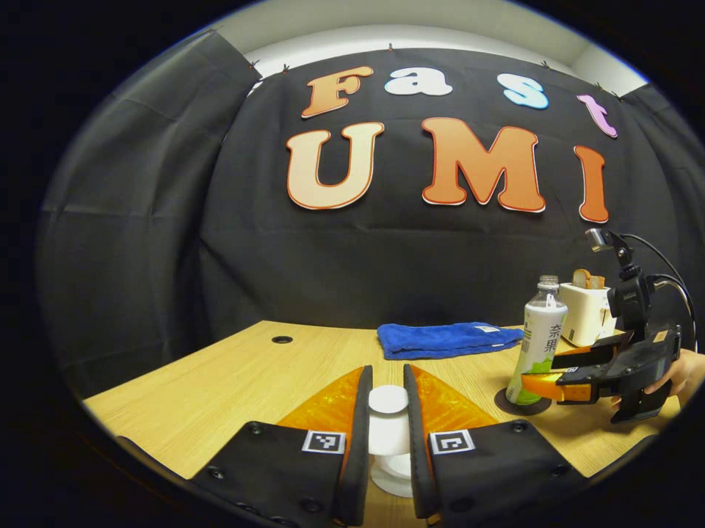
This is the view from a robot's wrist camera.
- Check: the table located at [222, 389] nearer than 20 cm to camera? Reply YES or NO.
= NO
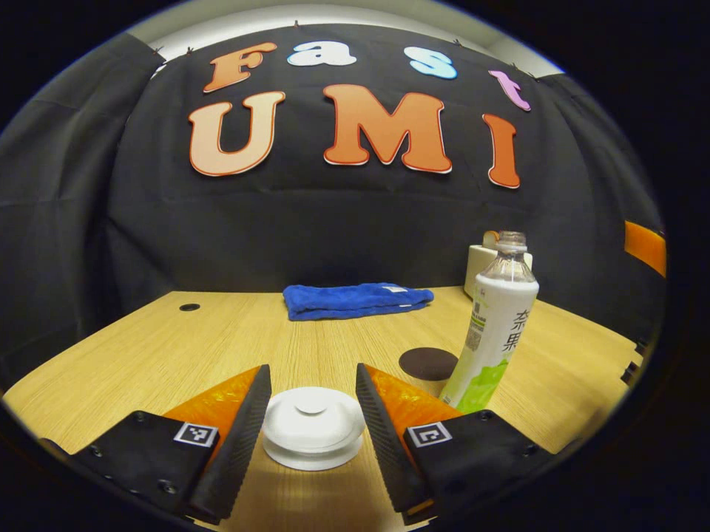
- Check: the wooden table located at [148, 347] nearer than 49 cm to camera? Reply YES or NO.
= YES
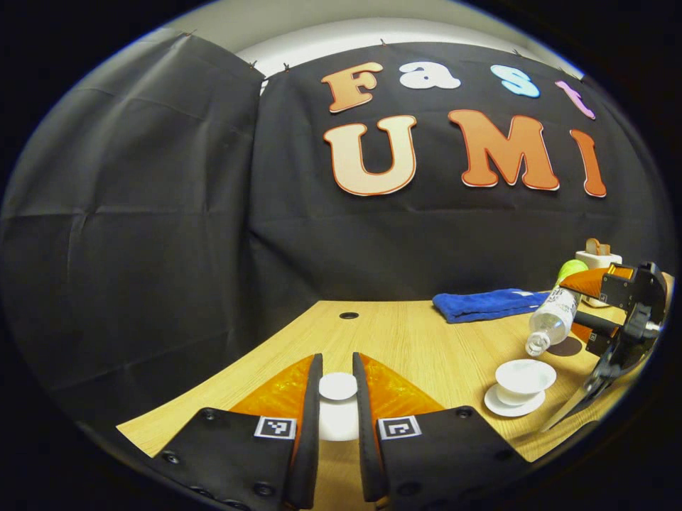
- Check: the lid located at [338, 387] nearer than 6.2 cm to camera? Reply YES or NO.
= NO
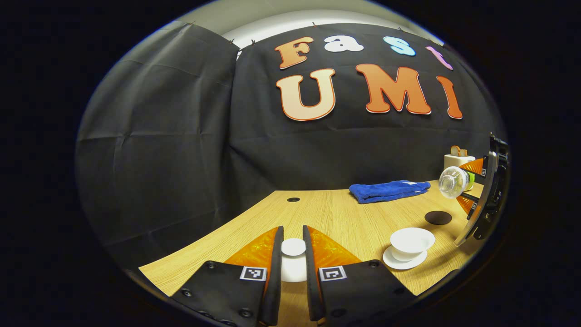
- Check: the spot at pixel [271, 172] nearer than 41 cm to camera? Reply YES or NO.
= NO
